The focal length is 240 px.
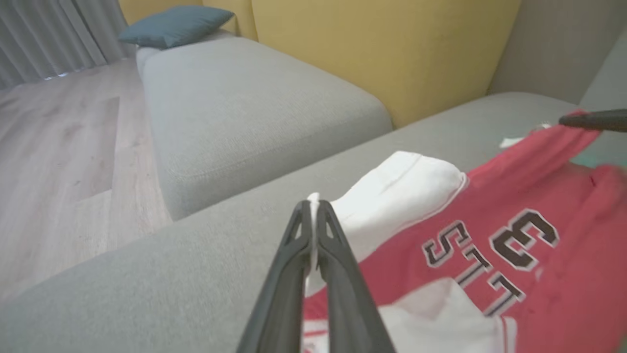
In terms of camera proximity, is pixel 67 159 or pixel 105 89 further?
pixel 105 89

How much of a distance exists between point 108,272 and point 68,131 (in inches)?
67.18

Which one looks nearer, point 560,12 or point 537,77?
point 560,12

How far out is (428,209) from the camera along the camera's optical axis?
14.8 cm

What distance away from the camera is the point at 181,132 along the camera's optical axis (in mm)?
518

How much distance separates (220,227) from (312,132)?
0.996 ft

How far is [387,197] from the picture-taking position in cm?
14.2

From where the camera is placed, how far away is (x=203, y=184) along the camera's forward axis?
0.442 metres

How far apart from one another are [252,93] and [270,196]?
14.98 inches

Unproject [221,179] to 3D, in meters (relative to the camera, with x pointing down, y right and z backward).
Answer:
(-0.015, -0.174, -0.450)

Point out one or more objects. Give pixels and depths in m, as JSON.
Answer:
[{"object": "white sleeve", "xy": [397, 191], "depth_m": 0.144}, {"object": "yellow backrest", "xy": [392, 49], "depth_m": 0.585}]

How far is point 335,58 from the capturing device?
30.80 inches

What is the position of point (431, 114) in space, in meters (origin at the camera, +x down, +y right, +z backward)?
(-0.187, 0.304, -0.617)

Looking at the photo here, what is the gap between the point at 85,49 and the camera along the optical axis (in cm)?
239.6

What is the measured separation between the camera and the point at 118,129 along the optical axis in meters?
1.324

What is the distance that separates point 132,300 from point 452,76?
71.9 centimetres

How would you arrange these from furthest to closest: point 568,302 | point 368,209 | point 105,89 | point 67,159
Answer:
point 105,89, point 67,159, point 568,302, point 368,209

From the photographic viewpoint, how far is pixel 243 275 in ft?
0.782
